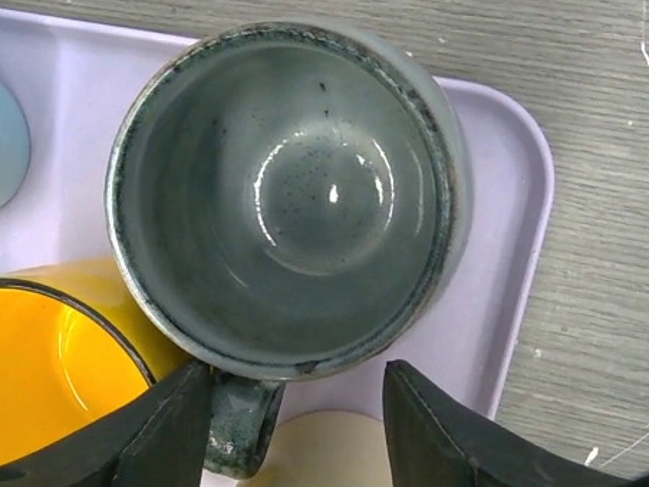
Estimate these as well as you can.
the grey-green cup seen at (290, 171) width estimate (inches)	3.3
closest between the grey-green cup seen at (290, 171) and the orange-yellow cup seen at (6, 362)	grey-green cup
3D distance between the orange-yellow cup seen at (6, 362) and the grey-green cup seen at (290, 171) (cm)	12.7
